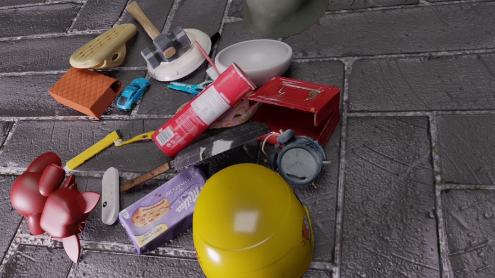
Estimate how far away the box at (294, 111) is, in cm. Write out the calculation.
Edges: (249, 95), (338, 121)
True span across the line of sight ≈ 19.1 cm
Apparent span = √((338 - 249)² + (121 - 95)²) = 93 px
Focal length ≈ 500 px
Distance = focal length · true span / apparent span = 500 · 19.1 / 93 = 102.7 cm
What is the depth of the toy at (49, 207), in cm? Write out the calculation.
Edges: (11, 188), (80, 253)
True span across the line of sight ≈ 19.2 cm
Apparent span = √((80 - 11)² + (253 - 188)²) = 95 px
Distance = focal length · true span / apparent span = 500 · 19.2 / 95 = 101.1 cm
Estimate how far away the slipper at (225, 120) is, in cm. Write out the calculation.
Edges: (176, 113), (259, 105)
True span across the line of sight ≈ 18.5 cm
Apparent span = √((259 - 176)² + (113 - 105)²) = 83 px
Distance = focal length · true span / apparent span = 500 · 18.5 / 83 = 111.4 cm
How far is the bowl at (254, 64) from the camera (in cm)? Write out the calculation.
Edges: (216, 70), (292, 55)
True span across the line of sight ≈ 17.7 cm
Apparent span = √((292 - 216)² + (70 - 55)²) = 77 px
Distance = focal length · true span / apparent span = 500 · 17.7 / 77 = 114.9 cm
